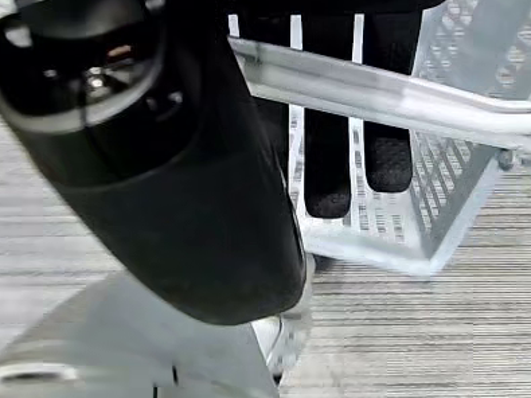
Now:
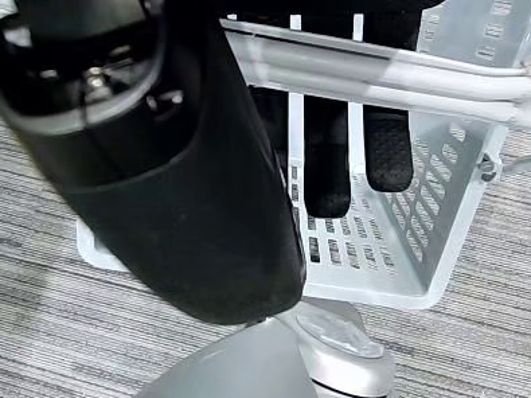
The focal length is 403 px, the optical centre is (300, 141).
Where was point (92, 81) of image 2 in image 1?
on the gripper
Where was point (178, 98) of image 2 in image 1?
on the gripper
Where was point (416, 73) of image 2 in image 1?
moved
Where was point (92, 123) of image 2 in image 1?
on the gripper
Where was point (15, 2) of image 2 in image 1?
on the gripper
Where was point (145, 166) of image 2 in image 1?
on the gripper
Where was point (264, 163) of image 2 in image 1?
on the gripper
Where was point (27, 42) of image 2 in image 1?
on the gripper
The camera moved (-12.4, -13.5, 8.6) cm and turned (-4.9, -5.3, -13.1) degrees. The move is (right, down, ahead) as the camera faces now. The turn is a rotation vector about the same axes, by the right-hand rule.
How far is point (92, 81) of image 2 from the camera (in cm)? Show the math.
In image 1: it moves with the camera, so can't triangulate
Estimated depth ≈ 5.2 cm
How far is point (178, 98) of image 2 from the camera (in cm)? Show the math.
In image 1: it moves with the camera, so can't triangulate
Estimated depth ≈ 5.4 cm
